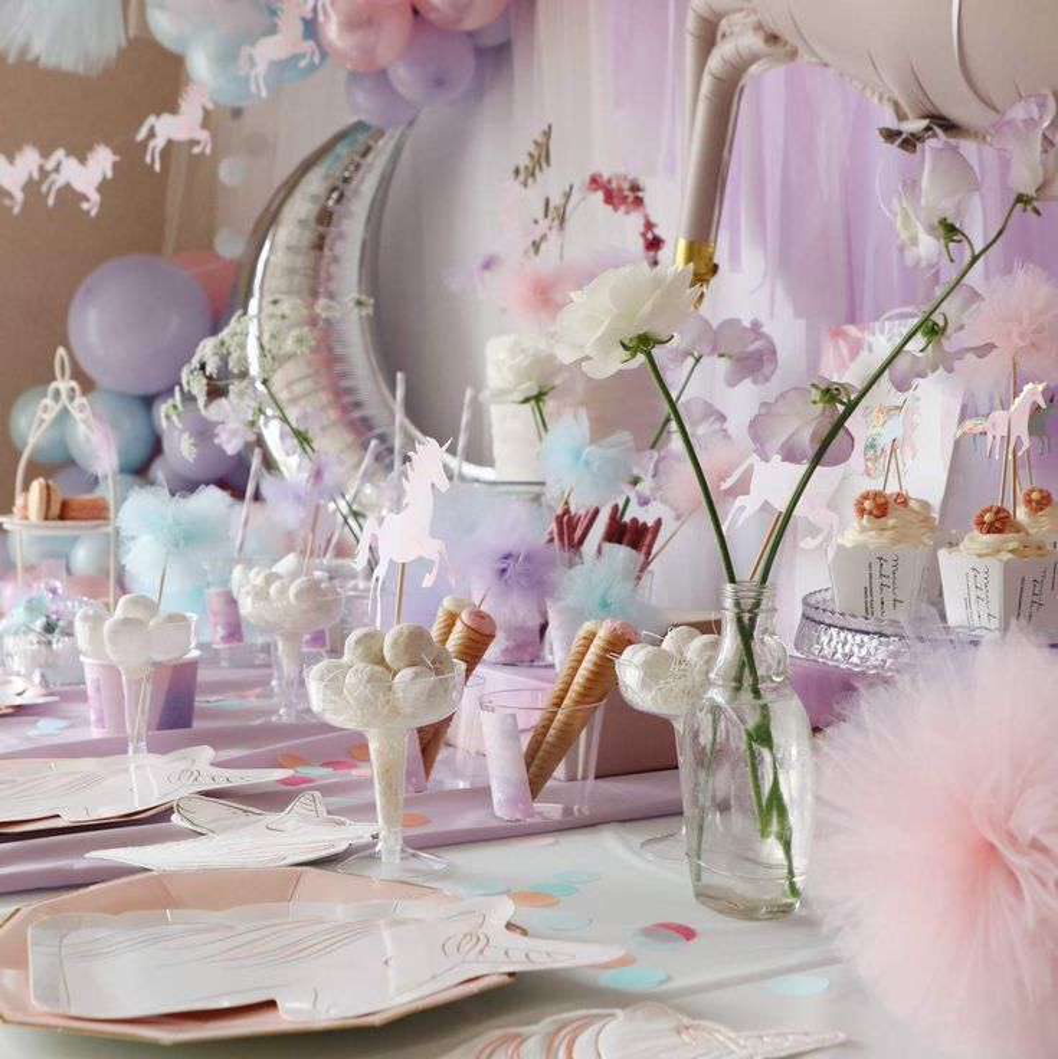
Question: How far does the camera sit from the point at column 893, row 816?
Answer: about 0.913 metres

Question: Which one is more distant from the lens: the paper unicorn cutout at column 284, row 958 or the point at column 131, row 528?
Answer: the point at column 131, row 528

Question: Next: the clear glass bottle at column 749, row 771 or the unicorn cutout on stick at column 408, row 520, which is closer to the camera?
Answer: the clear glass bottle

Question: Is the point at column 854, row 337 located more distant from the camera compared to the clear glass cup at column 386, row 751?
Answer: yep

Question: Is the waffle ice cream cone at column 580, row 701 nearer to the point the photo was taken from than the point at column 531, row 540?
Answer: yep

